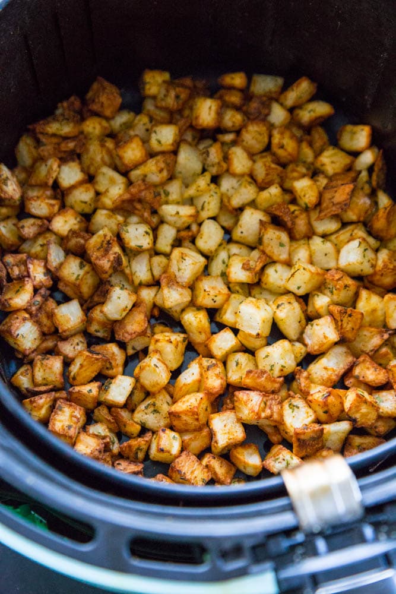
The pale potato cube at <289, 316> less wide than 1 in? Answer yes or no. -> Yes.
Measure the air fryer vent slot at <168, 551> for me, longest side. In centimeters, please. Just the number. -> 3.1
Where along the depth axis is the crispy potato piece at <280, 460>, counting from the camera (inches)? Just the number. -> 15.2
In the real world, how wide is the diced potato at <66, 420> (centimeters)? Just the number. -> 1.8
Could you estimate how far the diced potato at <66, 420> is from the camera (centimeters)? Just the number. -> 38.8
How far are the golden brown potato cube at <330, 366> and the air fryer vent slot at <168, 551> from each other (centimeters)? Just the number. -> 12.2
